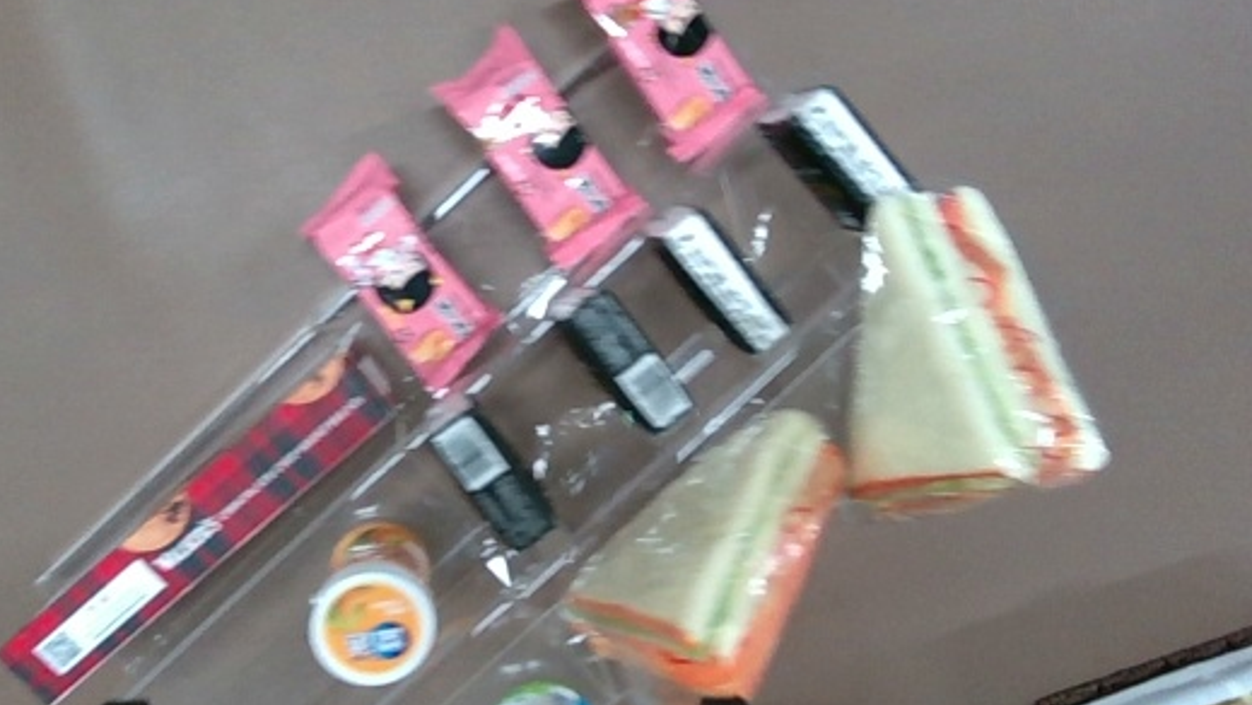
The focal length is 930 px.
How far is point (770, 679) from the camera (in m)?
0.61
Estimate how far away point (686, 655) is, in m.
0.34
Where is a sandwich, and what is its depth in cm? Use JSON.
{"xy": [712, 544], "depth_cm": 37.1}
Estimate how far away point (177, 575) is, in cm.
47.4
